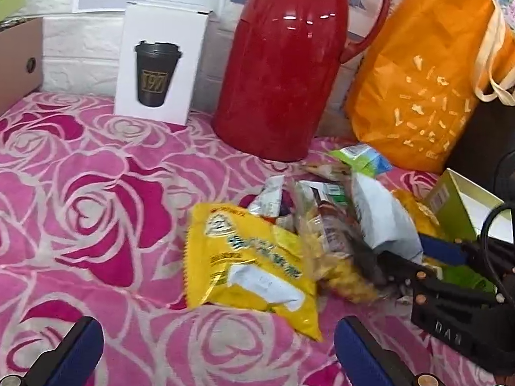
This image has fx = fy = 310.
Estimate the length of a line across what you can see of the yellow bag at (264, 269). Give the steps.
Actual span ≈ 9.2 cm
Endpoints: (185, 249), (314, 282)
Apparent span = √((314 − 185)² + (282 − 249)²) = 133 px
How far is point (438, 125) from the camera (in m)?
0.35
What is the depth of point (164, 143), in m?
0.32
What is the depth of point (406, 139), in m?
0.36
